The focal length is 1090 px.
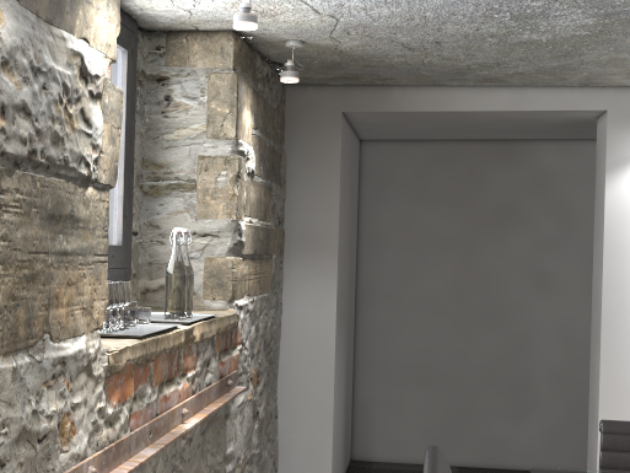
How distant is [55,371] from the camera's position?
219 cm

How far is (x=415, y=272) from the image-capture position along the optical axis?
6812 mm

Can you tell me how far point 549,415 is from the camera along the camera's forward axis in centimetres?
671

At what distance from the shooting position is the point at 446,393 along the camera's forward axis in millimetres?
6780

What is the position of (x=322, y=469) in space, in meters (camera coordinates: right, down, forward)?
(0.04, 1.18, 5.49)

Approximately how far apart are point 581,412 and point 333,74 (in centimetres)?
283

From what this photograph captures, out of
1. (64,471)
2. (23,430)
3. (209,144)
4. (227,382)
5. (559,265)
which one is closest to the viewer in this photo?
(23,430)

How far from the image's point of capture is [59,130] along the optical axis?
6.99 feet

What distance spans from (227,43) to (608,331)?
2.43 metres

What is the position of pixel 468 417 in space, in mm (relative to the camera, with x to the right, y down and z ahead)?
(947, 1117, 6765)

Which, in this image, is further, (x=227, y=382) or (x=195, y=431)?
(x=227, y=382)

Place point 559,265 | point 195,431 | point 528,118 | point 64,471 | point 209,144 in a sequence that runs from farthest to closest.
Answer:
1. point 559,265
2. point 528,118
3. point 209,144
4. point 195,431
5. point 64,471

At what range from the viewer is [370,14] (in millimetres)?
3858

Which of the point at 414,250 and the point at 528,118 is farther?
the point at 414,250

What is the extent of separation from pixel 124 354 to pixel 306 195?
2.99 m

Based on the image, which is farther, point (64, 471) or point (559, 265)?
point (559, 265)

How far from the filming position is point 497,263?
22.2 feet

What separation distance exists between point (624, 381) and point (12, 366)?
398 centimetres

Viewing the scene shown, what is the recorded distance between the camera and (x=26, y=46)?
1957 millimetres

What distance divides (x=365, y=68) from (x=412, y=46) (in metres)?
0.58

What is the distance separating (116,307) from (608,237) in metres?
3.15

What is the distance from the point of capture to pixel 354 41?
4355mm

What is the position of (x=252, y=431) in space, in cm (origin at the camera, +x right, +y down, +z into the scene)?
(-27, 83, 461)
